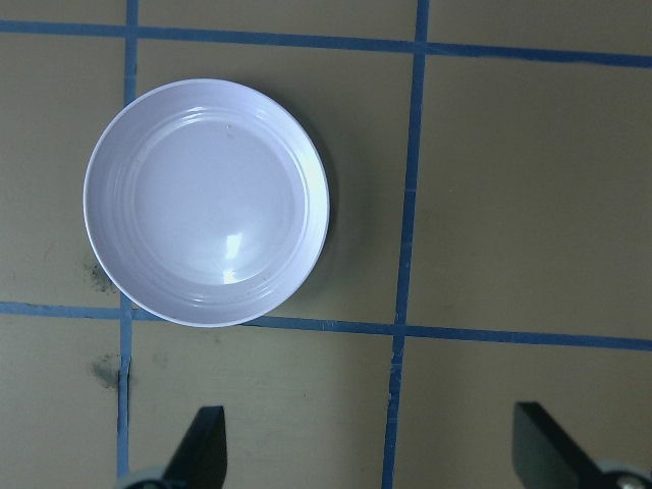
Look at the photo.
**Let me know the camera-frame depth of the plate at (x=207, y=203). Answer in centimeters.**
around 40.6cm

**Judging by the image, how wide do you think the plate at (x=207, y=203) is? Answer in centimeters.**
around 20.2cm

